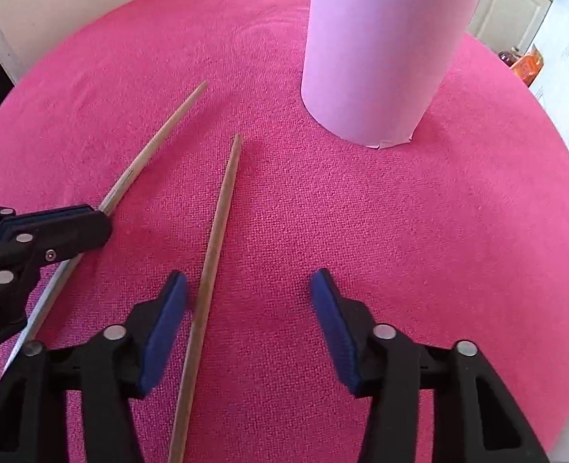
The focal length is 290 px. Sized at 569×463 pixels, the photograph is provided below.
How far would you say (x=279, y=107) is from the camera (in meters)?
0.182

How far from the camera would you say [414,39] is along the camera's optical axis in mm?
91

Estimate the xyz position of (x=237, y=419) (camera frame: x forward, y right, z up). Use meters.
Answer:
(0.115, -0.019, -0.088)

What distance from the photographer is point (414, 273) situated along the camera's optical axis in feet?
0.486

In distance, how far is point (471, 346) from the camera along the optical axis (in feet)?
0.253

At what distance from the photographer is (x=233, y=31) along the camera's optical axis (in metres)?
0.215

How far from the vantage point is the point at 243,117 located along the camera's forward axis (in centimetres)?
17.6

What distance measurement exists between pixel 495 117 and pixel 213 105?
24.9 cm

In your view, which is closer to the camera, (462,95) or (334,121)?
(334,121)

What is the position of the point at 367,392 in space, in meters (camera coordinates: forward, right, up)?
(0.074, 0.025, -0.047)

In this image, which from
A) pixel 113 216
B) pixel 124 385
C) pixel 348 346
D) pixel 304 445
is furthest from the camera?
pixel 113 216

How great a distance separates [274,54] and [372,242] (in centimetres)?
16.4

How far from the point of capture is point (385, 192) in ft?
0.540

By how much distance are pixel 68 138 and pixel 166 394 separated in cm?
18.0

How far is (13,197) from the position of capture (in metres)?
0.140

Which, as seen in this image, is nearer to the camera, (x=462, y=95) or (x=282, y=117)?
(x=282, y=117)

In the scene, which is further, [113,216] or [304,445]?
[113,216]

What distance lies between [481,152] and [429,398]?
0.176 m

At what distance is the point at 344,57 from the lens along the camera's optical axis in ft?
0.390

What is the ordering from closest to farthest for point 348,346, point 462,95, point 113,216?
1. point 348,346
2. point 113,216
3. point 462,95

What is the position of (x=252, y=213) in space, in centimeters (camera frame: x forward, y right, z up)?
(15.3, -1.7, 0.9)

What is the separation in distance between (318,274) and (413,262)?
6.2 cm

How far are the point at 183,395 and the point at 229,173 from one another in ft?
0.371
